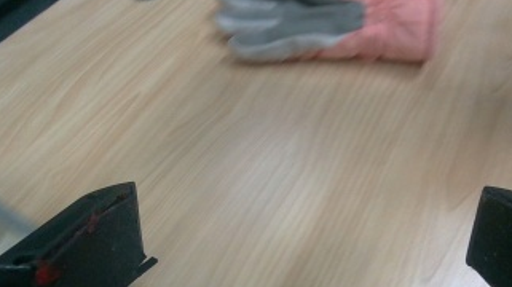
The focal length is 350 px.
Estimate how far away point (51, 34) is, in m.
0.378
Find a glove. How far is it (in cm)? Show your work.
Pixel: (283, 27)
Opposite edges: (220, 28), (436, 28)
Size in pixels = 436 - 220 = 216 px
Physical size ~ 19.1 cm
Distance = focal length * physical size / size in pixels = 350 * 19.1 / 216 = 30.9 cm
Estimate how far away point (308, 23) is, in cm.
30.8
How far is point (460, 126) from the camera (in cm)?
28.2
